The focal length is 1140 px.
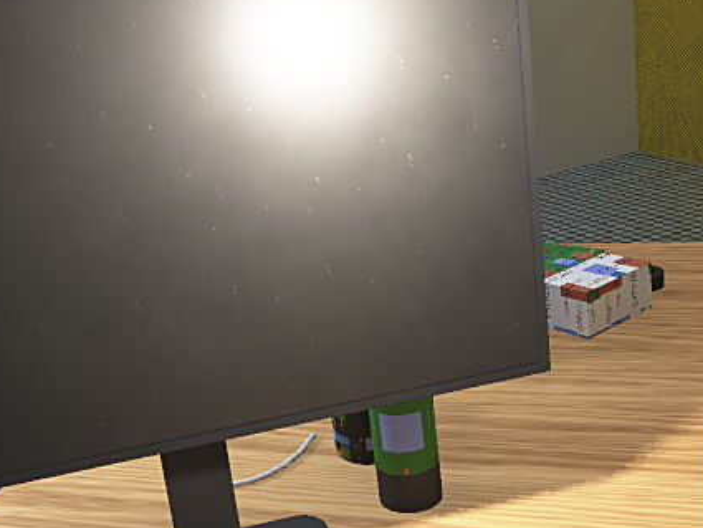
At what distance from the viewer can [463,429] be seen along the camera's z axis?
1.211m

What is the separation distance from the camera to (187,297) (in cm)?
88.3

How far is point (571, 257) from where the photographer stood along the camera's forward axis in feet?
5.367

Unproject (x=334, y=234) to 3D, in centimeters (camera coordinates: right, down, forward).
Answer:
(-1.3, -2.3, 90.0)

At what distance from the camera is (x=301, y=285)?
0.905 meters

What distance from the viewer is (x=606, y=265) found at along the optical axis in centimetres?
145.4

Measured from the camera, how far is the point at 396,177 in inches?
35.40

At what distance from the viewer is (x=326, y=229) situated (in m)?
0.897

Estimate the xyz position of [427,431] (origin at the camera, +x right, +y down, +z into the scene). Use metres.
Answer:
(0.069, 0.152, 1.048)

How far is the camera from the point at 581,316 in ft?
4.574

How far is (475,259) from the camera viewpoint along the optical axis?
93.7 centimetres
